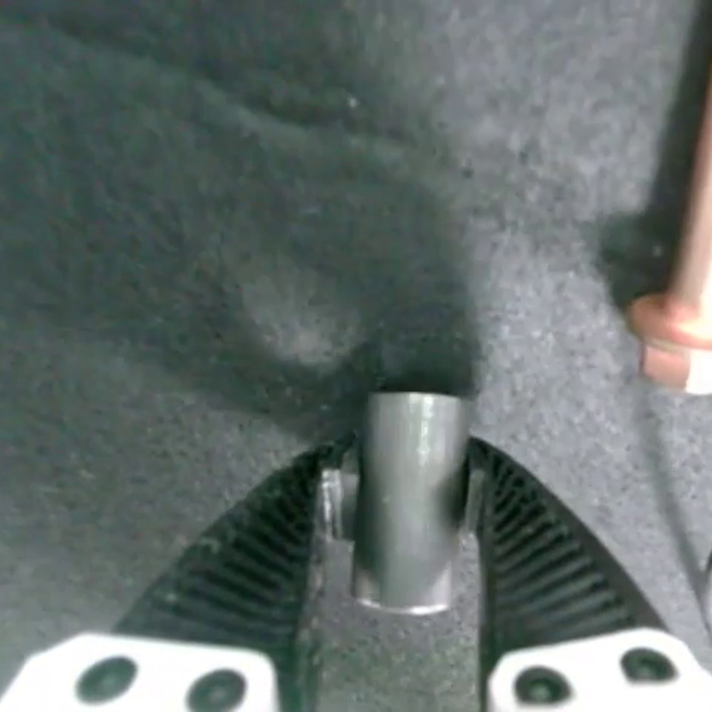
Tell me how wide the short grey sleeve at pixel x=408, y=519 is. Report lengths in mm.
The real width of the short grey sleeve at pixel x=408, y=519 is roughly 20 mm.
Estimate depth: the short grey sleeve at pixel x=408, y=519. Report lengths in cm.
In camera coordinates, the short grey sleeve at pixel x=408, y=519 has a depth of 11.5 cm.
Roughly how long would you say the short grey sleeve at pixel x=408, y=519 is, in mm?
End to end, the short grey sleeve at pixel x=408, y=519 spans about 38 mm.
